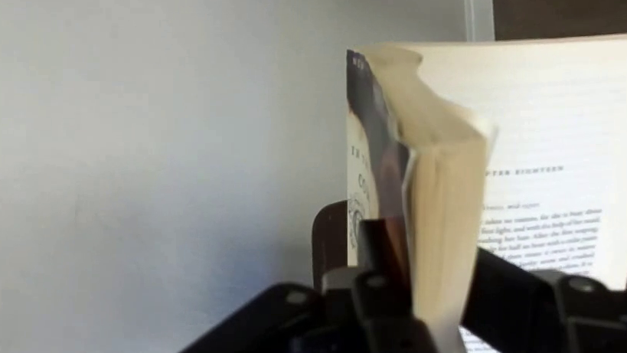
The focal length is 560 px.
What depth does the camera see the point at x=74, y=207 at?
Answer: Approximately 65 centimeters.
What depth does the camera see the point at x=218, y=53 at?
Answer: Approximately 81 centimeters.
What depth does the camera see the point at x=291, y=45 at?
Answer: Approximately 91 centimeters.
